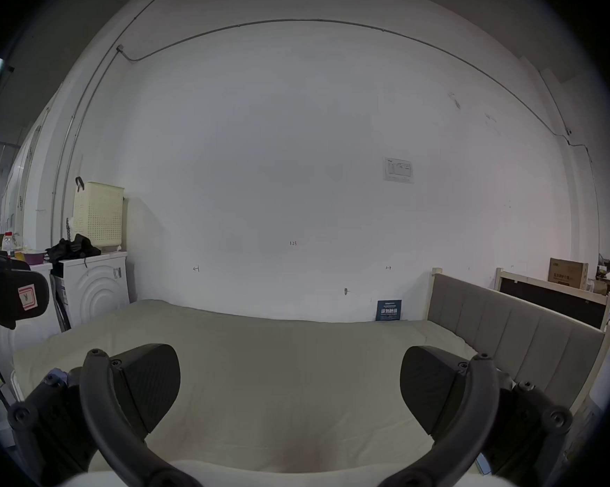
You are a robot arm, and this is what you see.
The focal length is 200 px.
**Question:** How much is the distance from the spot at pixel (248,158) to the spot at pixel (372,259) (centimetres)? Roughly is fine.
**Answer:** About 102 cm.

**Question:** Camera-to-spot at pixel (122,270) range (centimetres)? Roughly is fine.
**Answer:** Somewhere near 102 cm.

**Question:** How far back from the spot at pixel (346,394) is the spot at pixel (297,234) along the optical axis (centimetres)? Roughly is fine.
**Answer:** Around 68 cm, I think.

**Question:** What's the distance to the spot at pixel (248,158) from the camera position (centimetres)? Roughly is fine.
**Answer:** Around 118 cm.

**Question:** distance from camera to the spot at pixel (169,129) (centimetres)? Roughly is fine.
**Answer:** Approximately 115 cm.

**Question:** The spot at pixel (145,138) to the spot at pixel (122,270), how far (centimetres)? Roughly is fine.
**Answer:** Around 110 cm, point to point.

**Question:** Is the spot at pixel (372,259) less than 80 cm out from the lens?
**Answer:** No

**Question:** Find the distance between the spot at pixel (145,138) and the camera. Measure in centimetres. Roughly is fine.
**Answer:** That's 115 cm.

